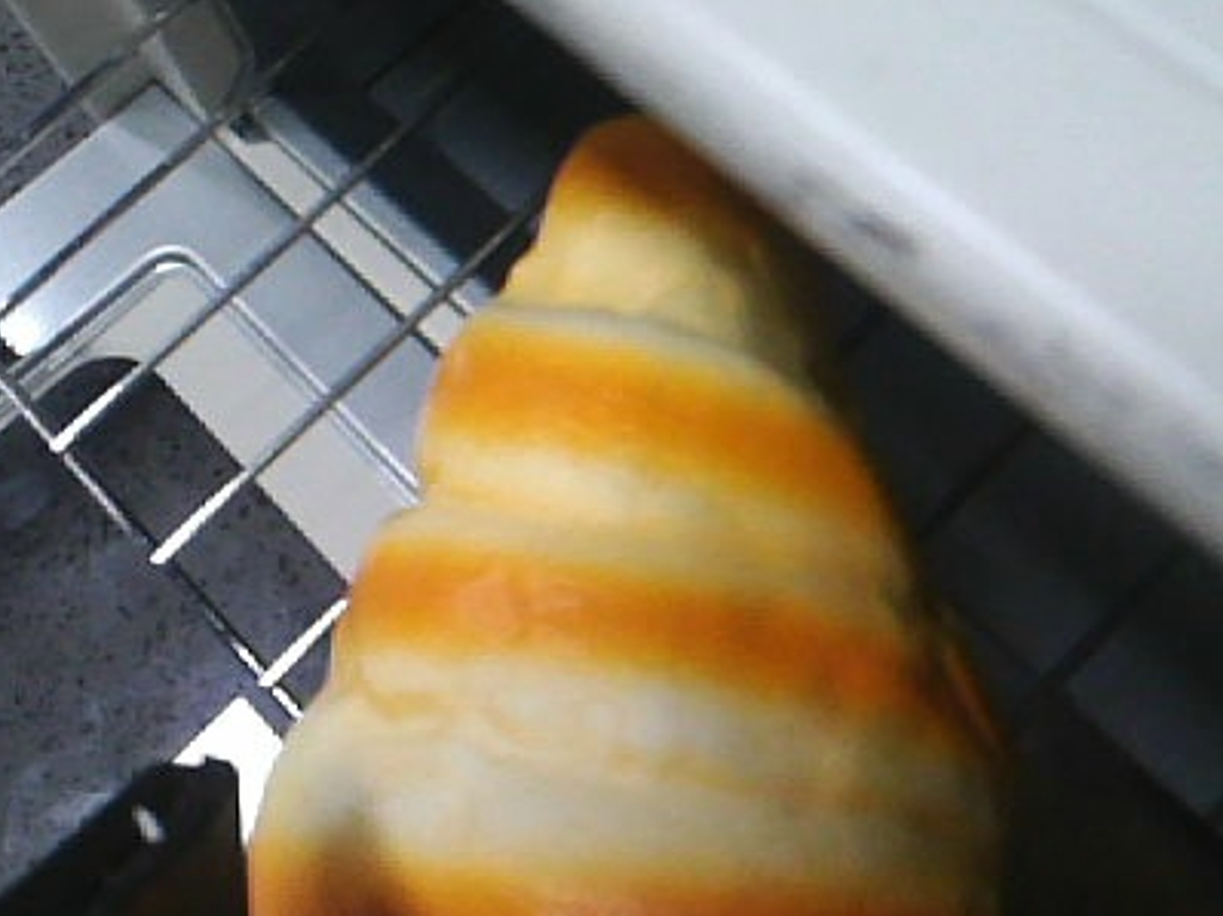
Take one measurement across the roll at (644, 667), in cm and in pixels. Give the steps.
Actual size ≈ 6.0 cm
Edge pixels: (332, 667), (963, 667)
Apparent size = 963 − 332 = 631 px
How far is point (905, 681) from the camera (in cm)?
13.4
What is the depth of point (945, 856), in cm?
12.7
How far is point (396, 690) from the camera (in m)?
0.138
